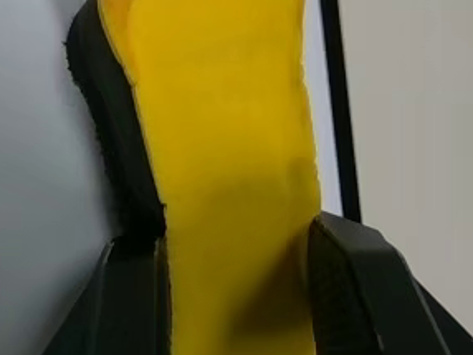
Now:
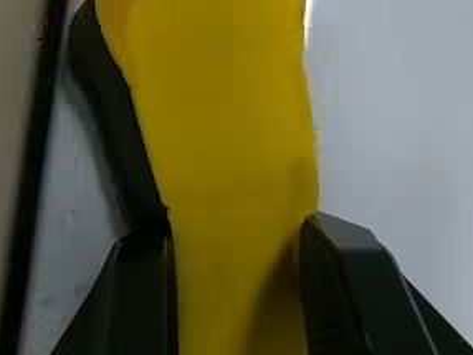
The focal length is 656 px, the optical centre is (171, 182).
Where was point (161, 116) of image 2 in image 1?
moved
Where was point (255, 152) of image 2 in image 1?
moved
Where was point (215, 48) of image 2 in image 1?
moved
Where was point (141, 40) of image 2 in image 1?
moved
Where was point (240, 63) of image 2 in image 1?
moved
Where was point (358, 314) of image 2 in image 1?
on the gripper
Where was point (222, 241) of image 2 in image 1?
moved
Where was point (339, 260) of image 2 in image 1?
on the gripper
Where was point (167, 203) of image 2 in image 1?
moved
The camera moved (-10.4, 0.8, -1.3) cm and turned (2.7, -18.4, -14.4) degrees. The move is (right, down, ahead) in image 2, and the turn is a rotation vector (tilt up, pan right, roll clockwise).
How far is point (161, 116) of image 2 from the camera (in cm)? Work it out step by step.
Same point in image 1: it moved, so can't triangulate
Depth ≈ 9.2 cm
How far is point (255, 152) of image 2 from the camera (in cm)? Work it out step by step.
Same point in image 1: it moved, so can't triangulate
Depth ≈ 9.3 cm
